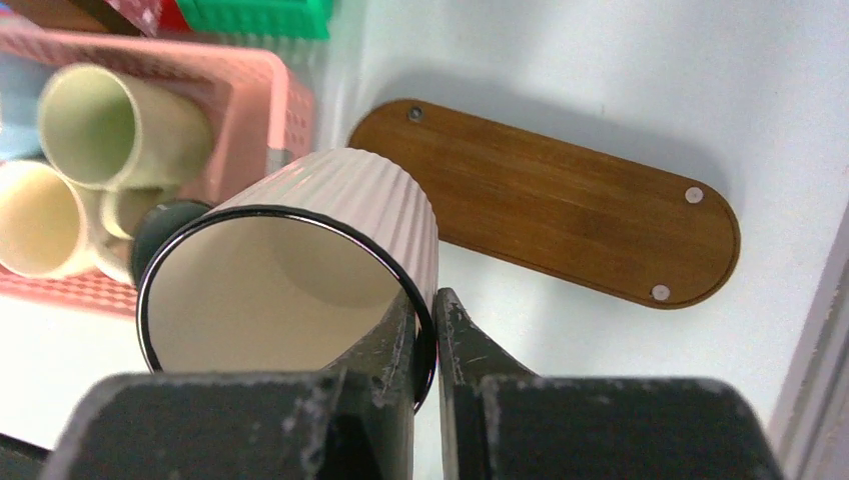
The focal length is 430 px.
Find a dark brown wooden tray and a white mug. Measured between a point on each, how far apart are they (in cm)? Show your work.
Dark brown wooden tray: pixel (573, 212), depth ~ 32.8 cm
White mug: pixel (125, 132), depth ~ 35.8 cm
Gap in the image plane ~ 37.1 cm
Depth gap = 35.8 - 32.8 = 3.0 cm
Distance = sqrt(gap in the image plane**2 + depth gap**2) = sqrt(37.1**2 + 3.0**2) = 37.2 cm
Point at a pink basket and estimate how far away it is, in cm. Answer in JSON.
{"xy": [254, 100], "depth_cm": 38.1}
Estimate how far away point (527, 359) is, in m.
0.37
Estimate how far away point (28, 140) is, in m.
0.32
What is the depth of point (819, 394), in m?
0.35
